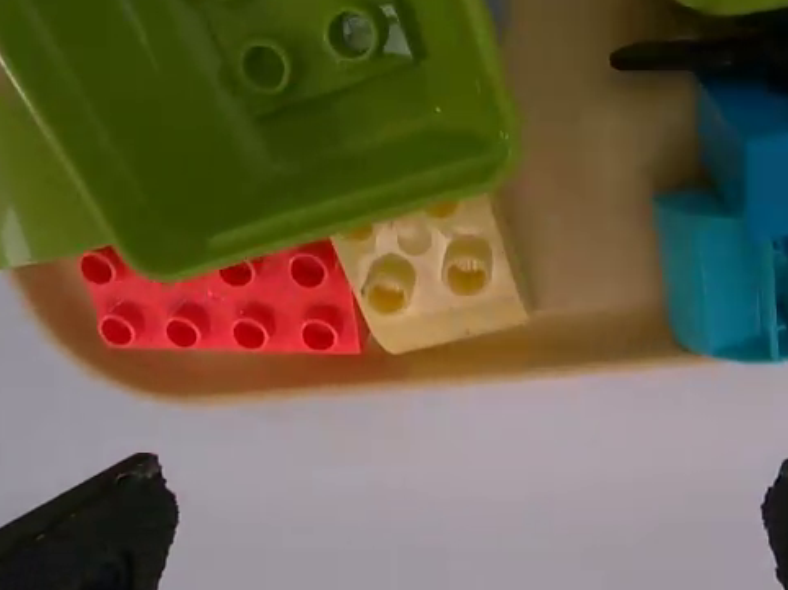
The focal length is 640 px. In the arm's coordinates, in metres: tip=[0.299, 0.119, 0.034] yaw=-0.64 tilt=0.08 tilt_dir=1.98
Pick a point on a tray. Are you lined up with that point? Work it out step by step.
Tray: at (579, 342)
Spot straight below the gripper: (481, 338)
Offset right in the picture ≈ 0.023 m
Offset up in the picture ≈ -0.007 m
Picture right, in the arm's axes = (cos(yaw), sin(yaw)) = (cos(-0.64), sin(-0.64)) = (0.802, -0.597)
Picture up, in the arm's axes = (-sin(yaw), cos(yaw)) = (0.597, 0.802)
Move = offset right × picture right + offset up × picture up = 0.023 × (0.802, -0.597) + (-0.007) × (0.597, 0.802) = (0.014, -0.019) m
Target = tip + move = (0.299, 0.119) + (0.014, -0.019) = (0.313, 0.100) m
Length of the move = √(0.014² + (-0.019)²) = 0.024 m
Lined up (within 0.02 m)? 0.024 ≥ 0.02, so no
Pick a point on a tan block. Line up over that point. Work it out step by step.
Tan block: at (435, 273)
Spot straight below the gripper: (481, 338)
Offset right in the picture ≈ -0.008 m
Offset up in the picture ≈ 0.016 m
Picture right, in the arm's axes = (cos(yaw), sin(yaw)) = (cos(-0.64), sin(-0.64)) = (0.802, -0.597)
Picture up, in the arm's axes = (-sin(yaw), cos(yaw)) = (0.597, 0.802)
Move = offset right × picture right + offset up × picture up = -0.008 × (0.802, -0.597) + 0.016 × (0.597, 0.802) = (0.003, 0.018) m
Target = tip + move = (0.299, 0.119) + (0.003, 0.018) = (0.302, 0.137) m
Length of the move = √(0.003² + 0.018²) = 0.018 m
Lined up before moving (within 0.02 m)? 0.018 < 0.02, so yes
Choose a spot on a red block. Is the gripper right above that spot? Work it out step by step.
Red block: at (223, 311)
Spot straight below the gripper: (481, 338)
Offset right in the picture ≈ -0.059 m
Offset up in the picture ≈ 0.001 m
Picture right, in the arm's axes = (cos(yaw), sin(yaw)) = (cos(-0.64), sin(-0.64)) = (0.802, -0.597)
Picture up, in the arm's axes = (-sin(yaw), cos(yaw)) = (0.597, 0.802)
Move = offset right × picture right + offset up × picture up = -0.059 × (0.802, -0.597) + 0.001 × (0.597, 0.802) = (-0.047, 0.036) m
Target = tip + move = (0.299, 0.119) + (-0.047, 0.036) = (0.252, 0.155) m
Length of the move = √((-0.047)² + 0.036²) = 0.059 m
Lined up (within 0.02 m)? 0.059 ≥ 0.02, so no
